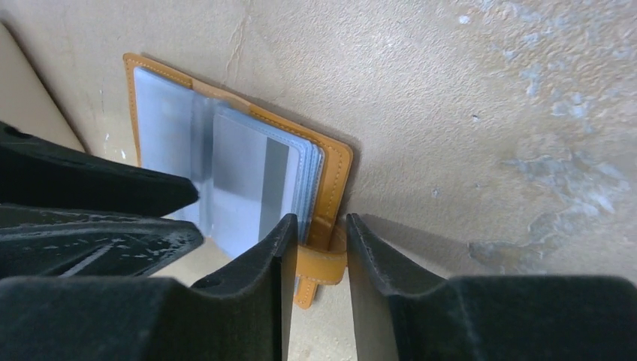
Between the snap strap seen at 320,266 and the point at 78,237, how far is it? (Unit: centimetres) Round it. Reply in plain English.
Going straight from the point at 78,237 to the snap strap seen at 320,266 covers 10 centimeters.

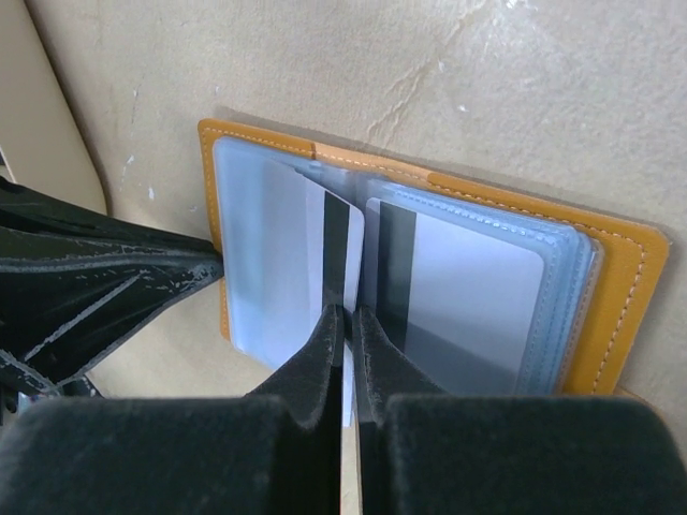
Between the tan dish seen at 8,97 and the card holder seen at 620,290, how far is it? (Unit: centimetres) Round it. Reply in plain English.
Going straight from the card holder seen at 620,290 to the tan dish seen at 8,97 covers 28 centimeters.

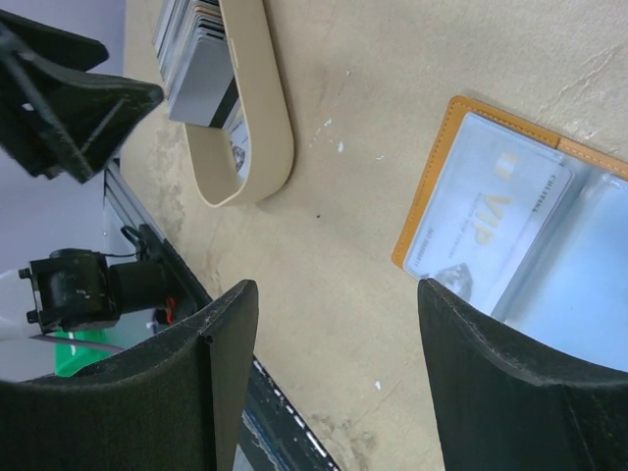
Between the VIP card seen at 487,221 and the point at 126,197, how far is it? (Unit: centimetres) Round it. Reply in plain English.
Going straight from the point at 126,197 to the VIP card seen at 487,221 covers 61 centimeters.

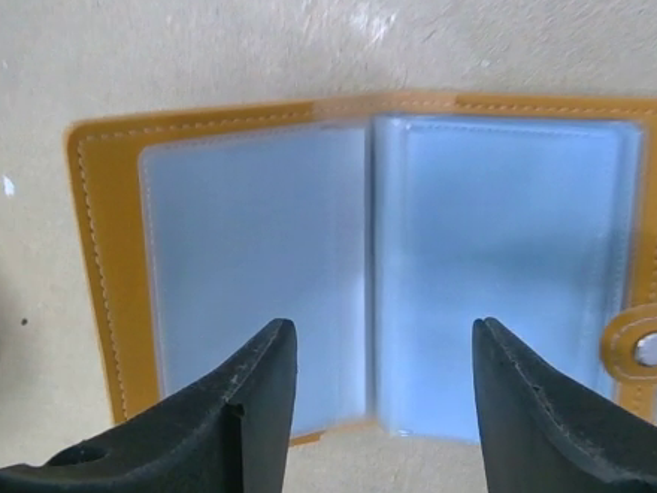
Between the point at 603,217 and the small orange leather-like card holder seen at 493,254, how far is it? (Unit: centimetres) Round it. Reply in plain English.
Going straight from the small orange leather-like card holder seen at 493,254 to the point at 603,217 covers 3 centimeters.

